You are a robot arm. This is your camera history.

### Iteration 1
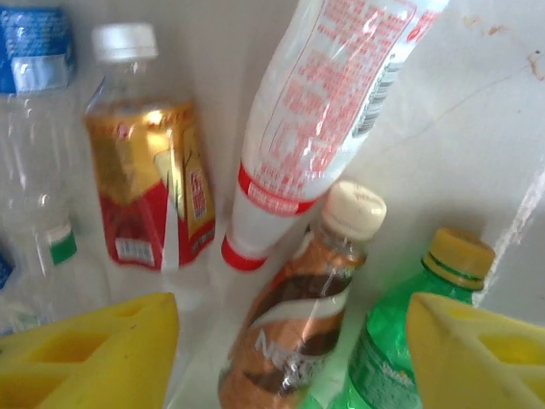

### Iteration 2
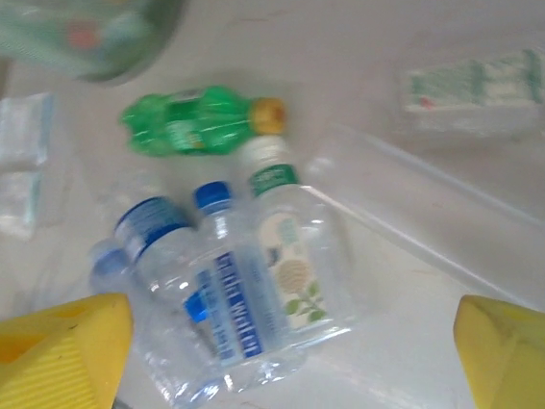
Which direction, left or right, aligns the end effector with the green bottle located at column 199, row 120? left
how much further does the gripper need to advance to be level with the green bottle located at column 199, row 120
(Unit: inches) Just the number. 9.0
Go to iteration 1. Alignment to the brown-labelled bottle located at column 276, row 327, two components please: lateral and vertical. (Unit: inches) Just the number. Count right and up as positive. -0.3, -3.6
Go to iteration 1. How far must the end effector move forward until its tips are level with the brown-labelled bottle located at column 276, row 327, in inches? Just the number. 3.0
